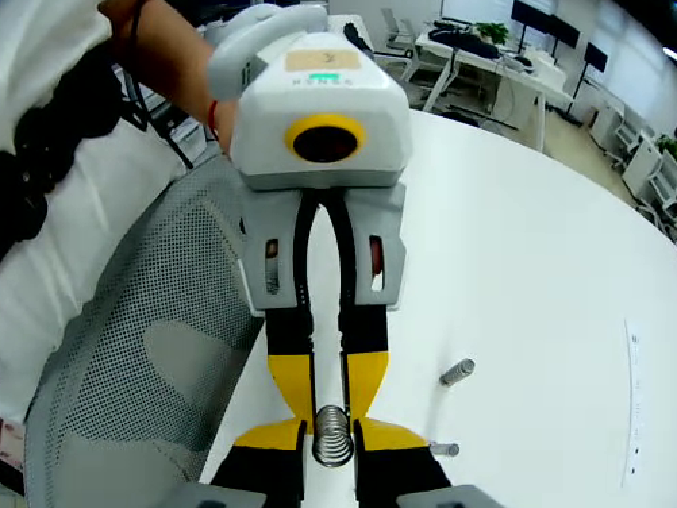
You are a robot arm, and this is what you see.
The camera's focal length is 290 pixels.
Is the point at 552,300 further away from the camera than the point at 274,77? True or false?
True.
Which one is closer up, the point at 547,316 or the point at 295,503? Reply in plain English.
The point at 295,503 is in front.
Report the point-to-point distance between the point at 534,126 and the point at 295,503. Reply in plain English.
~313.3cm
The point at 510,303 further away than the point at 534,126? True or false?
False.
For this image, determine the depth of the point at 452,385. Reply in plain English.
Depth: 26.5cm.
